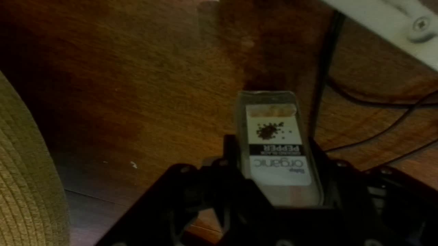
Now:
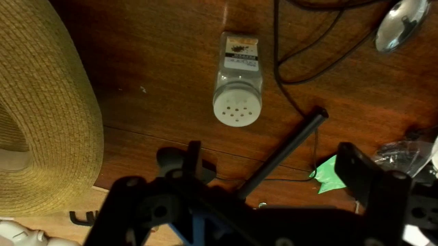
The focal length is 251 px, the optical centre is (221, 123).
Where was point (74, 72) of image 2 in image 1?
[31, 171]
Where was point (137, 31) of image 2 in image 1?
[129, 105]
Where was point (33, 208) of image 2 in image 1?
out of view
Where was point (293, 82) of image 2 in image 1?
hidden
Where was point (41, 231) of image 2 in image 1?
out of view
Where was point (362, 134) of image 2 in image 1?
hidden
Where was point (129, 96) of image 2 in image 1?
[116, 170]
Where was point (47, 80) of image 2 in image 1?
out of view
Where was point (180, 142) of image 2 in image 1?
hidden
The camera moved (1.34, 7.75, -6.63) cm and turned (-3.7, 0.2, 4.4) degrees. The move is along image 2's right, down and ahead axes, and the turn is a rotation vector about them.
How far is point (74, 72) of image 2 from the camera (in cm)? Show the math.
In image 1: (31, 171)
Lens distortion: small
Without the rotation = (31, 171) rotated by (3.7, -0.2, -4.4) degrees = (36, 169)
Disparity in y = 169 - 72 = 97 px
Pixels from centre = 169 - 123 = 46 px
Depth = (focal length * move down - pixels from centre * move ahead) / disparity = (251 * 7.75 - 46 * (-6.63)) / 97 = (1945.25 - (-304.98)) / 97 = 2250.23 / 97 = 23.2 cm
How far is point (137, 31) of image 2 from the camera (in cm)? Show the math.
In image 1: (129, 105)
Lens distortion: small
Without the rotation = (129, 105) rotated by (3.7, -0.2, -4.4) degrees = (126, 96)
Disparity in y = 96 - 31 = 65 px
Pixels from centre = 96 - 123 = -27 px
Depth = (focal length * move down - pixels from centre * move ahead) / disparity = (251 * 7.75 - (-27) * (-6.63)) / 65 = (1945.25 - 179.01) / 65 = 1766.24 / 65 = 27.2 cm
